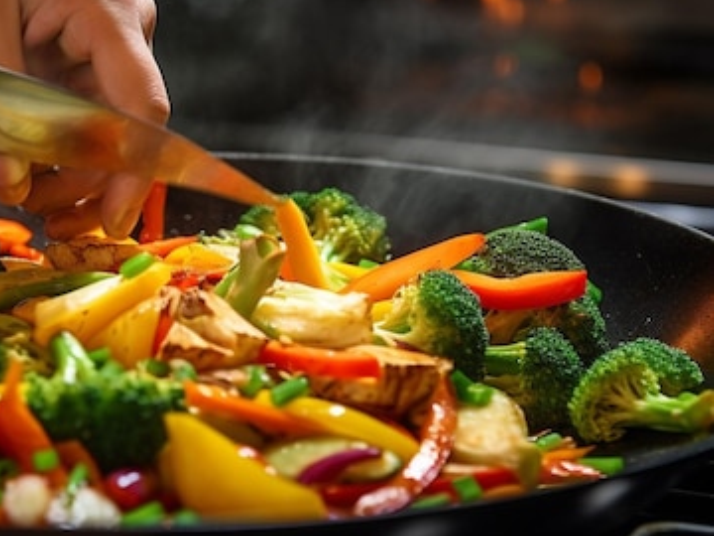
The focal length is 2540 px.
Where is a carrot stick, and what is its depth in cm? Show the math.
Location: (415, 265)
Opposite edges: (340, 290), (484, 237)
Apparent size = √((484 − 340)² + (290 − 237)²) = 153 px
Real size ≈ 6.3 cm
Depth = focal length × real size / apparent size = 2540 × 6.3 / 153 = 104.6 cm
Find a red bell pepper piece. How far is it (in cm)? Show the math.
Location: (423, 457)
Opposite edges: (379, 515), (455, 392)
Apparent size = √((455 − 379)² + (515 − 392)²) = 145 px
Real size ≈ 5.0 cm
Depth = focal length × real size / apparent size = 2540 × 5.0 / 145 = 87.6 cm
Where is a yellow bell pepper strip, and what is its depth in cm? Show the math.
Location: (231, 477)
Opposite edges: (167, 443), (326, 517)
Apparent size = √((326 − 167)² + (517 − 443)²) = 175 px
Real size ≈ 5.8 cm
Depth = focal length × real size / apparent size = 2540 × 5.8 / 175 = 84.2 cm
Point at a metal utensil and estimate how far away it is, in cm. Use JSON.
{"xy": [38, 116], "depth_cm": 96.7}
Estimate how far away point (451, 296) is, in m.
0.963
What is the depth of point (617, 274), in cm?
109.4
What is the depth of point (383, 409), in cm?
91.5
